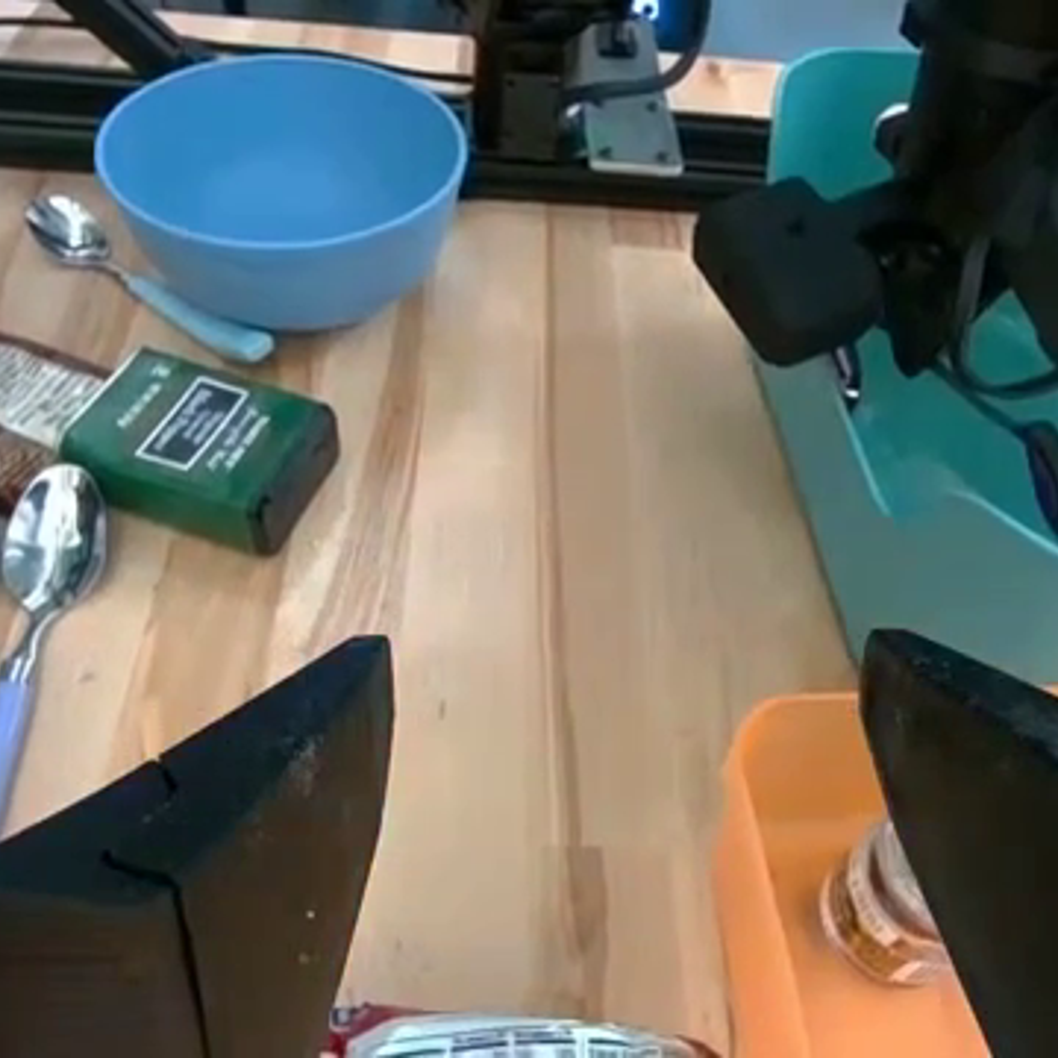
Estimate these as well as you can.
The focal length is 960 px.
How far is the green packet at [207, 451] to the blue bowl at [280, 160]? The vector from the green packet at [207, 451] to the blue bowl at [280, 160] has a length of 183 millimeters.
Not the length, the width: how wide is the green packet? A grasp on the green packet requires a jaw opening of about 89 millimeters.
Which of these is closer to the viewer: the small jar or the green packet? The small jar and the green packet differ in depth, and the closer of them is the small jar.
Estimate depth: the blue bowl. The depth of the blue bowl is 453 millimeters.
